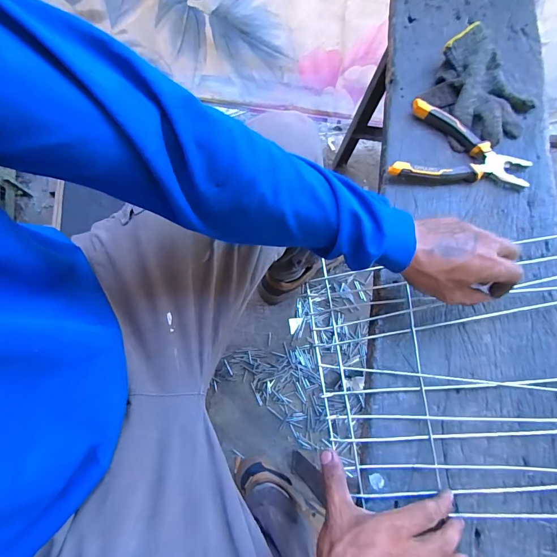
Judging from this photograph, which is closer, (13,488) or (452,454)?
(13,488)

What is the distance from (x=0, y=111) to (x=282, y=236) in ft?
0.70

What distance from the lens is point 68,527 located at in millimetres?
319

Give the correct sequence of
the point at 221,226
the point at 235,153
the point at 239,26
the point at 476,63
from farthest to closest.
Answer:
1. the point at 239,26
2. the point at 476,63
3. the point at 221,226
4. the point at 235,153

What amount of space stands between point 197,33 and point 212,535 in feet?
3.23

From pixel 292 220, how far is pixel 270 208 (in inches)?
0.90

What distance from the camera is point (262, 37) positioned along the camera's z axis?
32.58 inches

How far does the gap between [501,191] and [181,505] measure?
56.4 centimetres

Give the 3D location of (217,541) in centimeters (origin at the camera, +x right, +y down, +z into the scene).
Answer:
(-5.8, 25.0, 32.6)

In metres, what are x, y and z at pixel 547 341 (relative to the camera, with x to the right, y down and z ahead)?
(0.340, 0.079, 0.435)

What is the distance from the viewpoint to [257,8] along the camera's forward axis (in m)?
0.77

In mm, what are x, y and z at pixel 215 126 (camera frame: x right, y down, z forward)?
(-47, -113, 257)

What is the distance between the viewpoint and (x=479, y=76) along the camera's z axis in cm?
50.7

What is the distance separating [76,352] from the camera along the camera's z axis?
26.6 cm

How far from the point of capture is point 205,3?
74.6cm

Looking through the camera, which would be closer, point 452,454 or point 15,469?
point 15,469

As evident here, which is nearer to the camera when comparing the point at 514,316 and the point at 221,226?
the point at 221,226

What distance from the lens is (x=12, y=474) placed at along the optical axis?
231mm

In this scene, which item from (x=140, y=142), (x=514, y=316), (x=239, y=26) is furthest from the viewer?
(x=239, y=26)

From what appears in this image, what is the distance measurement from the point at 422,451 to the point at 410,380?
0.08 meters

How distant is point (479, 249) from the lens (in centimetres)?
33.0

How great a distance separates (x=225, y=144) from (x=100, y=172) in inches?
3.55

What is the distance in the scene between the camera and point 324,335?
836 millimetres
